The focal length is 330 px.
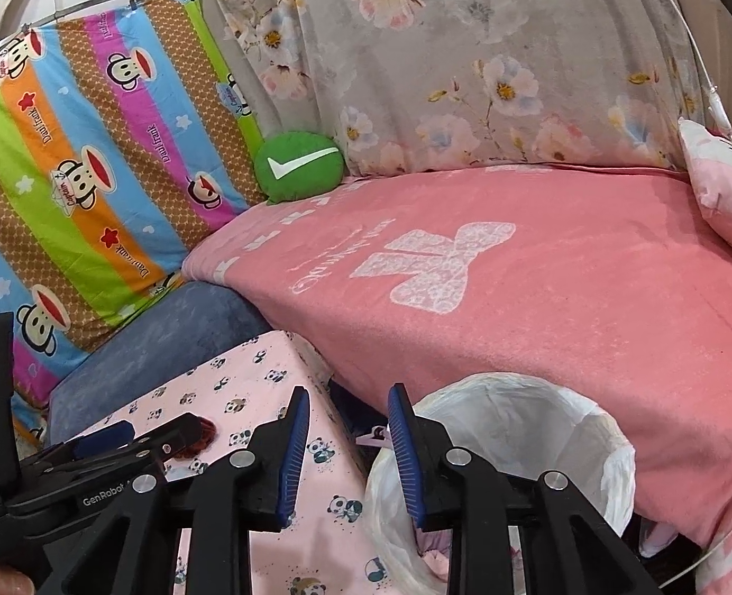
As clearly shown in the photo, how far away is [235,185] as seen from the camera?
44.47 inches

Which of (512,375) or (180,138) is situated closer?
(512,375)

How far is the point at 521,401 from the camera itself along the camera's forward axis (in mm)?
317

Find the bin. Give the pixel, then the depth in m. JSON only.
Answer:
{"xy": [605, 470], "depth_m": 0.197}

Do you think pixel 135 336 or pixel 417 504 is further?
pixel 135 336

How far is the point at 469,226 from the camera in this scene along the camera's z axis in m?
0.58

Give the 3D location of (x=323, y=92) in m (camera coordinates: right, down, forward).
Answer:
(-0.137, -0.728, 0.994)

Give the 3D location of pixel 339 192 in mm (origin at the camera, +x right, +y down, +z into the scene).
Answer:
(-84, -349, 1054)

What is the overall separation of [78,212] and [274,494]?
107.8cm

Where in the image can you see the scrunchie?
[207,431]

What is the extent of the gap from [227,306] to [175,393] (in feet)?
1.12

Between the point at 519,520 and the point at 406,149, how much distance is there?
43.26 inches

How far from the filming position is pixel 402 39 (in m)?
0.71

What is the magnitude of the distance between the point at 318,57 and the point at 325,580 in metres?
1.27

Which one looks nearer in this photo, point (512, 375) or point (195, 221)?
point (512, 375)

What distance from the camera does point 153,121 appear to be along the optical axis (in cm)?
80.6

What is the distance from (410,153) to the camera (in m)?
1.01

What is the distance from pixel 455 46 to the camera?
0.64 m

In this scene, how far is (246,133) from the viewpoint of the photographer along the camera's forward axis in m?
1.11
